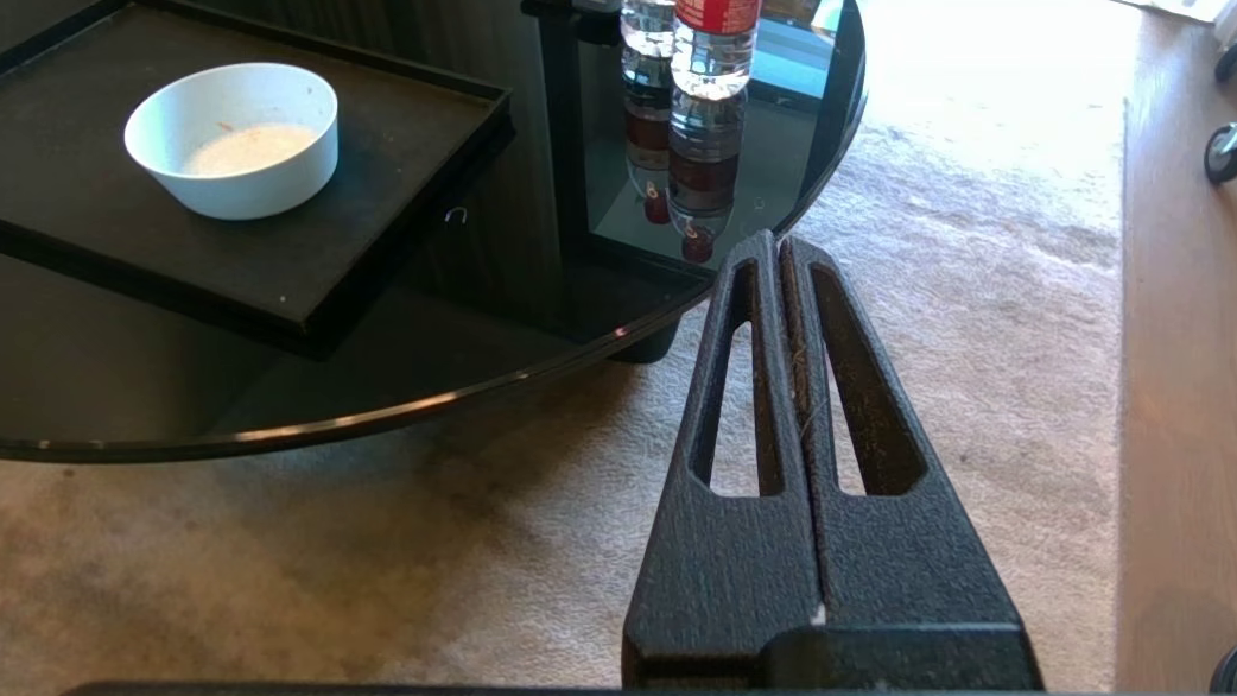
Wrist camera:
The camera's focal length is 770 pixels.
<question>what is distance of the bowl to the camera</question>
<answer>Looks like 20.8 inches.</answer>
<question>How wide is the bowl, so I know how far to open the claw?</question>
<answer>Maybe 4.9 inches.</answer>
